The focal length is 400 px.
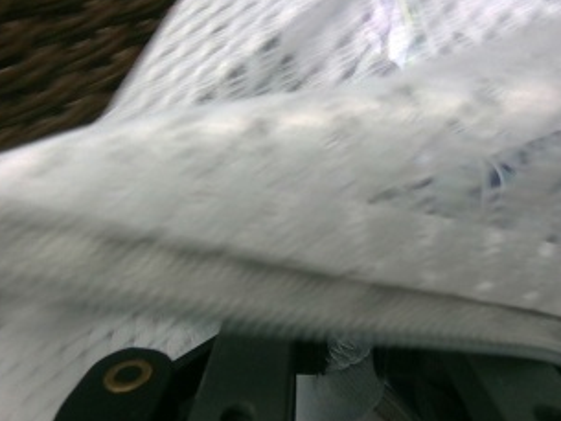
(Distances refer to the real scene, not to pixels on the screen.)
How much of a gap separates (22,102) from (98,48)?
32 mm

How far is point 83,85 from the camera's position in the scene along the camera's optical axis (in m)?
0.149

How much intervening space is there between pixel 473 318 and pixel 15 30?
14.4 cm

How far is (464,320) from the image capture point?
0.220 feet

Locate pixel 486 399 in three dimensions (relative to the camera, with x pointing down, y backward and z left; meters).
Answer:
(0.025, -0.052, -0.027)

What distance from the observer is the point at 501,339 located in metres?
0.063

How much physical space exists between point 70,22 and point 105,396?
12.4cm

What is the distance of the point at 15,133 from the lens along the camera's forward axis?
137 mm

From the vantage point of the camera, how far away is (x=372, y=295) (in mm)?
69

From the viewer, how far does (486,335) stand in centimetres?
6.4

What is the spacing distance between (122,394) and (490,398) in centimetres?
5.0

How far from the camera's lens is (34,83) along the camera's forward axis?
0.443ft

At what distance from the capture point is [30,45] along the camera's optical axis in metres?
0.128

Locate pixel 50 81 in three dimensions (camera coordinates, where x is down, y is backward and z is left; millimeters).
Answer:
(-44, -139, 78)

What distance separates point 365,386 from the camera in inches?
3.39

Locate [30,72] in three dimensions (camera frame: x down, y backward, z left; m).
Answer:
(-0.045, -0.133, 0.081)
